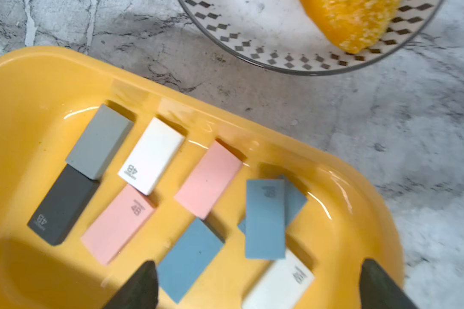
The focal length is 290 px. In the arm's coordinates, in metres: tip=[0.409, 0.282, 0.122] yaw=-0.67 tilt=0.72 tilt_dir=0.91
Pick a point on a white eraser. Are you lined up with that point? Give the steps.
White eraser: pixel (277, 291)
Where the gripper would land if it went straight down: (263, 242)
Offset right in the picture ≈ 0.010 m
Offset up in the picture ≈ -0.027 m
Picture right, in the arm's axes = (cos(yaw), sin(yaw)) = (cos(-0.67), sin(-0.67)) = (0.784, -0.621)
Picture up, in the arm's axes = (-sin(yaw), cos(yaw)) = (0.621, 0.784)
Move = offset right × picture right + offset up × picture up = 0.010 × (0.784, -0.621) + (-0.027) × (0.621, 0.784) = (-0.009, -0.027) m
Target = tip + move = (0.409, 0.282) + (-0.009, -0.027) = (0.400, 0.255) m
Distance to move = √((-0.009)² + (-0.027)²) = 0.028 m
Lined up (within 0.02 m)? 0.028 ≥ 0.02, so no
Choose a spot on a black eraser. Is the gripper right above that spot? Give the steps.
Black eraser: pixel (69, 194)
Where the gripper would land if it went straight down: (263, 242)
Offset right in the picture ≈ -0.133 m
Offset up in the picture ≈ 0.026 m
Picture right, in the arm's axes = (cos(yaw), sin(yaw)) = (cos(-0.67), sin(-0.67)) = (0.784, -0.621)
Picture up, in the arm's axes = (-sin(yaw), cos(yaw)) = (0.621, 0.784)
Move = offset right × picture right + offset up × picture up = -0.133 × (0.784, -0.621) + 0.026 × (0.621, 0.784) = (-0.088, 0.103) m
Target = tip + move = (0.409, 0.282) + (-0.088, 0.103) = (0.321, 0.385) m
Distance to move = √((-0.088)² + 0.103²) = 0.135 m
Lined up (within 0.02 m)? 0.135 ≥ 0.02, so no
